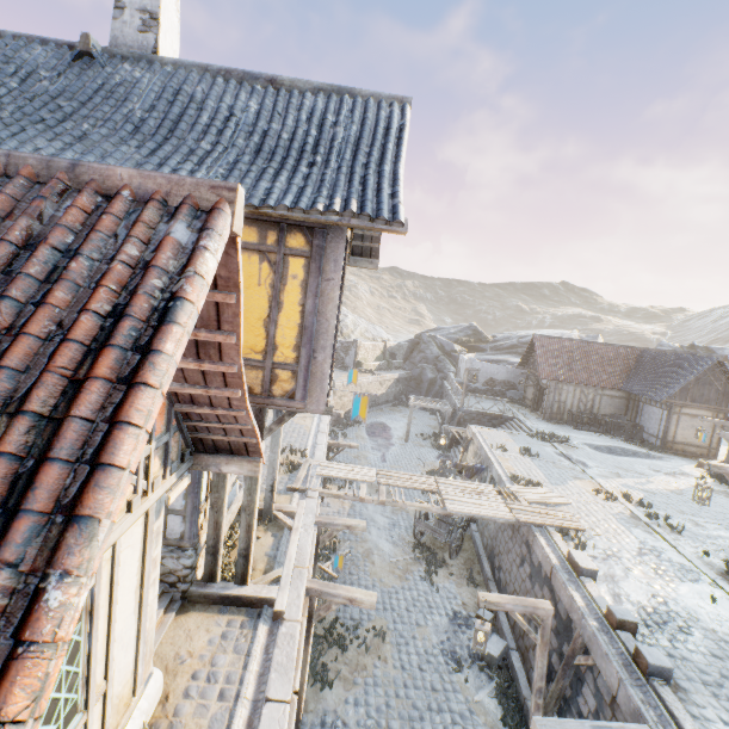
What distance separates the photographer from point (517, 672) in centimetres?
1002

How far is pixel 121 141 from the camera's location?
6004mm

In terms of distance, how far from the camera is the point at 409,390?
42.2 m

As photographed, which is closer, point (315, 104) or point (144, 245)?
point (144, 245)

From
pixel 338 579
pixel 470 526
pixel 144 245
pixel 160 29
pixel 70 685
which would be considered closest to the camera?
pixel 144 245

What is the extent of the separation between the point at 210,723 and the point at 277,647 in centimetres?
131

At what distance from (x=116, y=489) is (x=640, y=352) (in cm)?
3472

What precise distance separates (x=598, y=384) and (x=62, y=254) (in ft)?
101

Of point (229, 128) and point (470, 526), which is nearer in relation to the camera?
point (229, 128)

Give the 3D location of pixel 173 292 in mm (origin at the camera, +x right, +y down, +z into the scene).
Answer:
(-1107, -416, 2187)

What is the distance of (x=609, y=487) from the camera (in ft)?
51.9

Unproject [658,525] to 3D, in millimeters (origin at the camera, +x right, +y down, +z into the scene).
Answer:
(9738, 5338, 12918)

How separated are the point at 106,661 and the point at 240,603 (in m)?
3.40

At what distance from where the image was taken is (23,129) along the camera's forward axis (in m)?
5.77

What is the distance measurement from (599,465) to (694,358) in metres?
11.1

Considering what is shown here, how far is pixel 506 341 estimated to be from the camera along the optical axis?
1903 inches

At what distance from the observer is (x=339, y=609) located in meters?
11.6

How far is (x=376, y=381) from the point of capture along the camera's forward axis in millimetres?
36859

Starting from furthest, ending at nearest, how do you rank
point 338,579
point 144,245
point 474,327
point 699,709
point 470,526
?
point 474,327, point 470,526, point 338,579, point 699,709, point 144,245

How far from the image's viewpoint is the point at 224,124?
654 cm

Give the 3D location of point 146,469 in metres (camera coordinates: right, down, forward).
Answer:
(-2.27, 1.09, 3.93)

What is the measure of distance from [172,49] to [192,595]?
1096 cm

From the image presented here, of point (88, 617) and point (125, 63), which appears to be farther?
point (125, 63)
